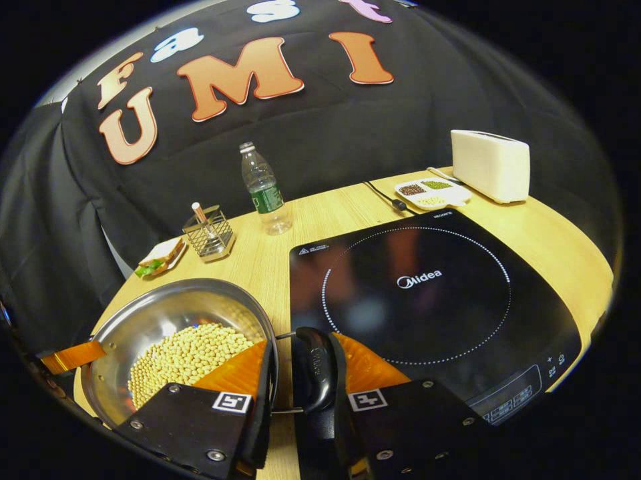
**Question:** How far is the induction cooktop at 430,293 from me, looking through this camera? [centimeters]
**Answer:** 17.7 cm

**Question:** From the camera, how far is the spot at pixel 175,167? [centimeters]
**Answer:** 54.0 cm

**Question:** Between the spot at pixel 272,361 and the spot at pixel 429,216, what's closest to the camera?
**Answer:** The spot at pixel 272,361

